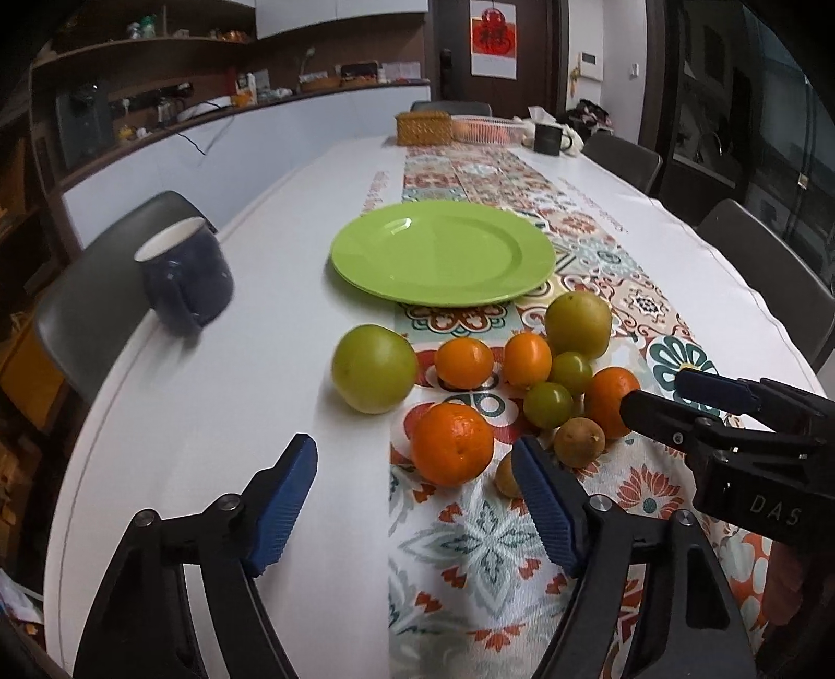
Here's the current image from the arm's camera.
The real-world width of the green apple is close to 4.7 centimetres.
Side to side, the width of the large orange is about 4.0 centimetres.
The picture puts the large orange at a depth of 13.6 centimetres.
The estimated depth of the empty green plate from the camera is 30.7 centimetres.
